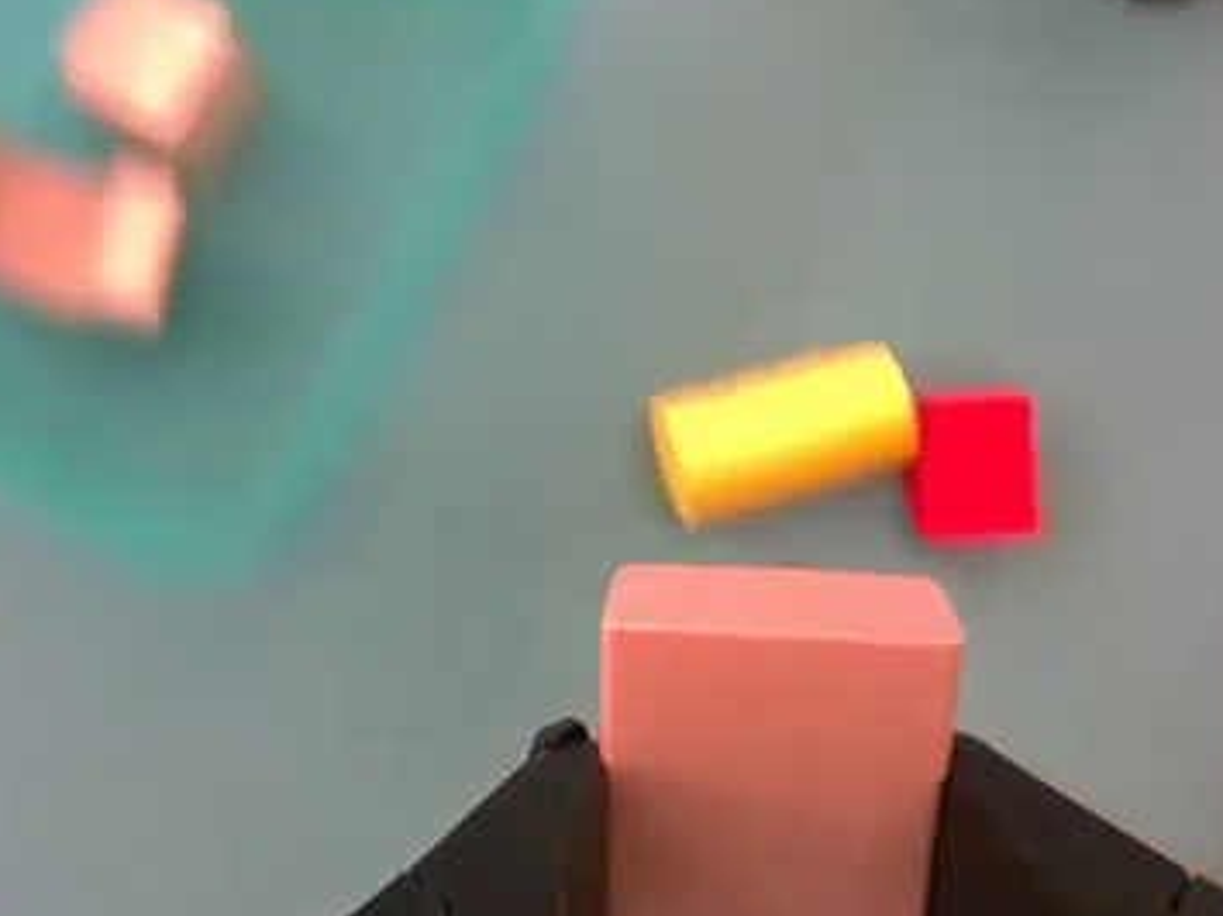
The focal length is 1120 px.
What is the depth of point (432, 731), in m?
0.285
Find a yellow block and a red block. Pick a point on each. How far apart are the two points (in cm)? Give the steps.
Yellow block: pixel (787, 432), depth: about 27.1 cm
Red block: pixel (973, 476), depth: about 28.5 cm
Offset in the image plane: about 5.0 cm
Depth offset = 28.5 - 27.1 = 1.4 cm
Distance = sqrt(offset in the image plane^2 + depth offset^2) = sqrt(5.0^2 + 1.4^2) = 5.2 cm
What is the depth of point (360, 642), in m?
0.283
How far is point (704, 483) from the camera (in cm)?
26.9
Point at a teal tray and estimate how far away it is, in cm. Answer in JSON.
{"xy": [160, 442], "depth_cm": 27.8}
